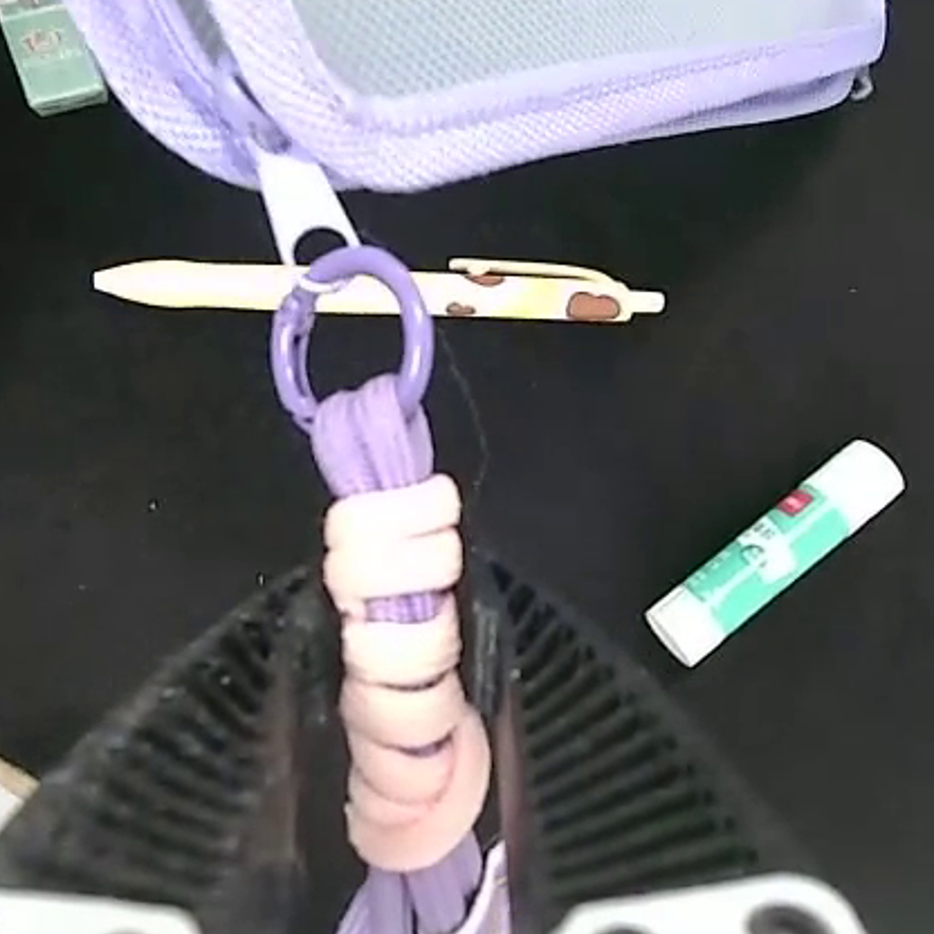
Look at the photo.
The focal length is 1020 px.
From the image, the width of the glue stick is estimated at 21 millimeters.
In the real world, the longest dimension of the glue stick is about 90 millimeters.
